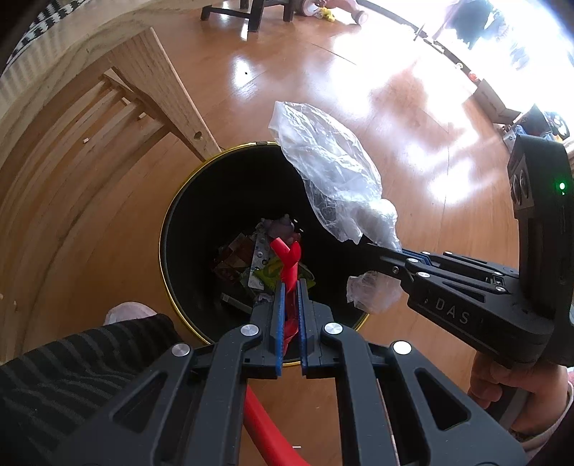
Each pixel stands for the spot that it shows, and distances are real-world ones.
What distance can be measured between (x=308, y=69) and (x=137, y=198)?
0.776 metres

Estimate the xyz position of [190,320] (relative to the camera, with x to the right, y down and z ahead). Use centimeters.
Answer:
(-8.8, 7.8, 17.4)

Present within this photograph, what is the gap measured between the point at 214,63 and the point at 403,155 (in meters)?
0.781

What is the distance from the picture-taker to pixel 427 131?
0.777 m

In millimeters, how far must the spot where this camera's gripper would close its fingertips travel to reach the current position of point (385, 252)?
72

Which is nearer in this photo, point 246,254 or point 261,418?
point 261,418

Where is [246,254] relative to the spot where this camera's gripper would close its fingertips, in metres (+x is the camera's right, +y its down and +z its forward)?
(-0.077, 0.005, 0.277)

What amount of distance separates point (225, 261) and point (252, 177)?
18.1 centimetres

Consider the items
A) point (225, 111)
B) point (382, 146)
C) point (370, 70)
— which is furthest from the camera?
point (370, 70)

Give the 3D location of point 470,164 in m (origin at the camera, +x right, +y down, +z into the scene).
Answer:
(0.948, -0.360, 0.819)

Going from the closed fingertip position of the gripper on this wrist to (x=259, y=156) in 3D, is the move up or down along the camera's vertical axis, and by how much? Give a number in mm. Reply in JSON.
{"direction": "up", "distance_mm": 124}

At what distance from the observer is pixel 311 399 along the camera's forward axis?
0.426 meters

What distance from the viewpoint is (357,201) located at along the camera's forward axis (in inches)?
5.17

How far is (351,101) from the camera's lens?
69.7cm

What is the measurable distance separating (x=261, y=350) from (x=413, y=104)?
1198 mm

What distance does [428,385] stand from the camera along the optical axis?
0.046 meters

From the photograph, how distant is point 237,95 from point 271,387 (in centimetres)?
81.4

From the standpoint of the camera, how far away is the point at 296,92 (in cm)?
64.4

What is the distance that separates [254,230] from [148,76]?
32.3 cm

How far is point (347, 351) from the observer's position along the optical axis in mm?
63

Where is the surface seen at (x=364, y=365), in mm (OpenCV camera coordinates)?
(23, 40, 55)

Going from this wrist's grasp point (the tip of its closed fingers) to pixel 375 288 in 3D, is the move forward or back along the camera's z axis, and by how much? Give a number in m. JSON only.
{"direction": "forward", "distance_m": 0.025}

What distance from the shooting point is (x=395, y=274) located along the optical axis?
0.442ft

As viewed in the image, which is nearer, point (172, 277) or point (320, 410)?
point (172, 277)

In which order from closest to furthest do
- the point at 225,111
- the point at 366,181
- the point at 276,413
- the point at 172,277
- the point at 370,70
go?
the point at 366,181 → the point at 172,277 → the point at 276,413 → the point at 225,111 → the point at 370,70

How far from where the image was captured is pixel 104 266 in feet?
1.332

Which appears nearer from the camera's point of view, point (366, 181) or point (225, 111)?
point (366, 181)
